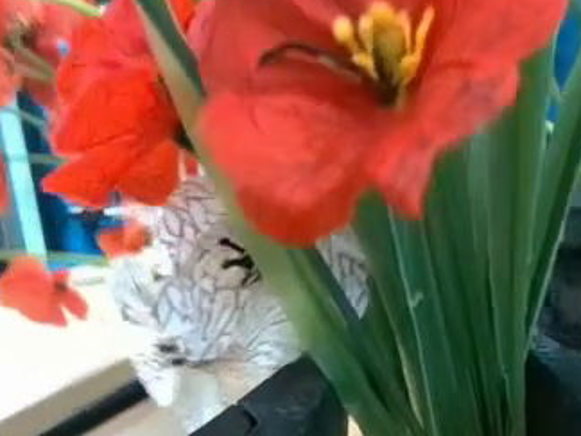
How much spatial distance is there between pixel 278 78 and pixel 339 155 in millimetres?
13

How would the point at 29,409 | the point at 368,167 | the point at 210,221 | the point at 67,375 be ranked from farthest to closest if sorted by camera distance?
the point at 67,375 > the point at 29,409 > the point at 210,221 > the point at 368,167

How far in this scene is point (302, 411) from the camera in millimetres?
73

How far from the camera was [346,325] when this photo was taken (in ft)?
0.293

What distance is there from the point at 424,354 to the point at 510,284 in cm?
1.7

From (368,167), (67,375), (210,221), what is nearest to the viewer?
(368,167)

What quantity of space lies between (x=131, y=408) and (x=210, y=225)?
0.517 meters

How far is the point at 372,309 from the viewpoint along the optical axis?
0.090 m

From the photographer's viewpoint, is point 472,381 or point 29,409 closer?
point 472,381

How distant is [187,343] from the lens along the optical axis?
0.344 feet

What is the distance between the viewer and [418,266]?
8.6cm

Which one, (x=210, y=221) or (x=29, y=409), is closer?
(x=210, y=221)

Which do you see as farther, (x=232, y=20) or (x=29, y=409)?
(x=29, y=409)

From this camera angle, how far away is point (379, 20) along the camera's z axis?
0.079 m

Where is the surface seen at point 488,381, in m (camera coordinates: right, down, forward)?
(0.032, 0.026, 0.088)

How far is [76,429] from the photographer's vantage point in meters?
0.523

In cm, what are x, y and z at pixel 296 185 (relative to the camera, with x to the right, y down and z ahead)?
(0.1, -0.4, 7.6)

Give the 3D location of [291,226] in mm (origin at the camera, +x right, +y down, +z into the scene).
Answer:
(0, 1, 77)

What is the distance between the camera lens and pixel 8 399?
0.246m

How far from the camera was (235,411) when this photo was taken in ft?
0.241

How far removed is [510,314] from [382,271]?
0.022 m

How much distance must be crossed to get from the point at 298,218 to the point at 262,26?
2.6 centimetres

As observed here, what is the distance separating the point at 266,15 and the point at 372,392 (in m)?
0.058
